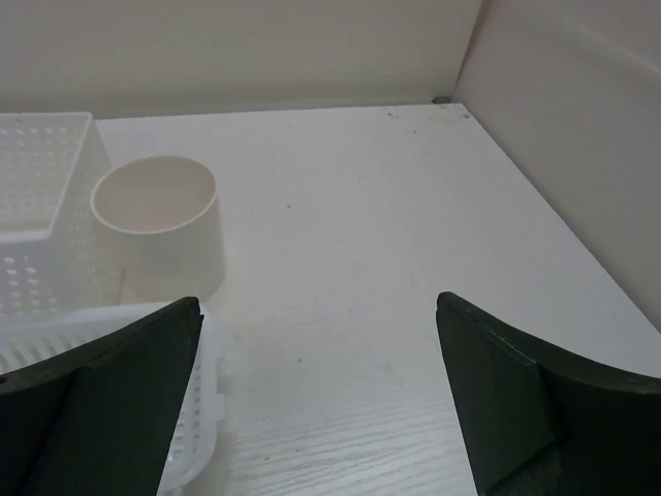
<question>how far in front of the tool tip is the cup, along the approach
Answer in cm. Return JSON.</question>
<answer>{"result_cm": 13.3}</answer>
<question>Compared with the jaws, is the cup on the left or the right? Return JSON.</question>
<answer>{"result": "left"}</answer>
